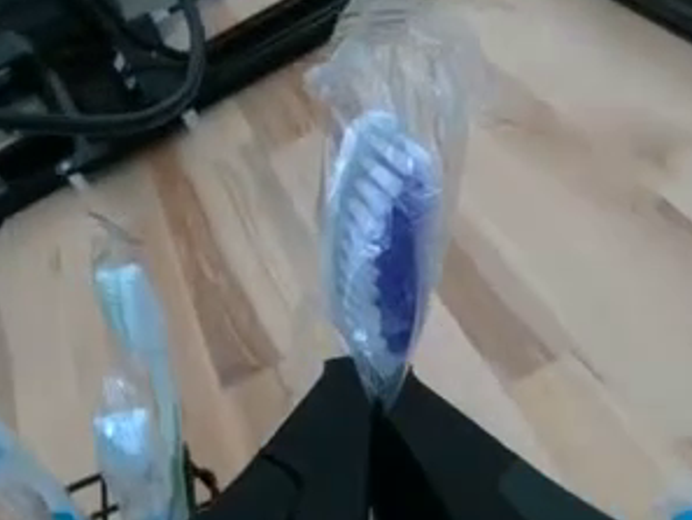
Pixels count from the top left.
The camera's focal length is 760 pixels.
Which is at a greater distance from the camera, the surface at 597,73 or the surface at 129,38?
surface at 129,38
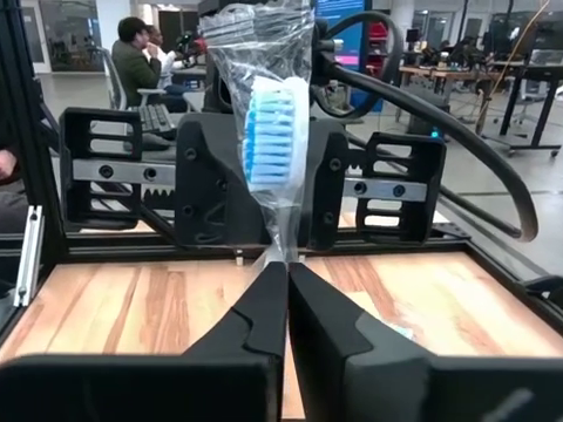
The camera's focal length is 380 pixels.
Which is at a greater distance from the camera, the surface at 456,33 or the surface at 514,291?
surface at 456,33
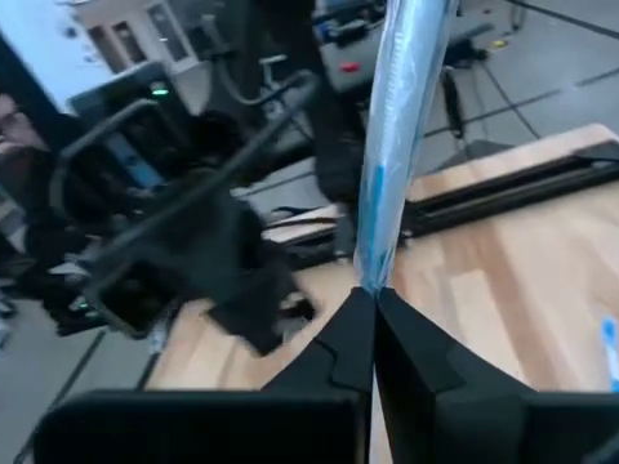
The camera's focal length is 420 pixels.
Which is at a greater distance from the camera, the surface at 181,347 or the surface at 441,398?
surface at 181,347
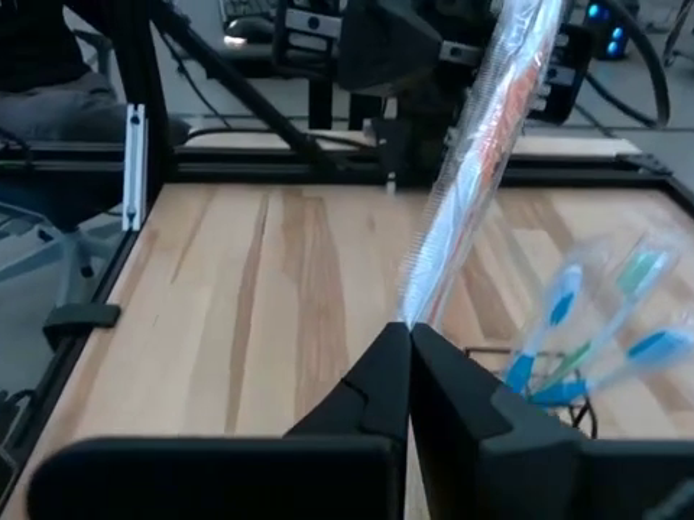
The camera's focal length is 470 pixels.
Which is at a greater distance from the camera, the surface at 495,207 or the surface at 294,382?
surface at 495,207
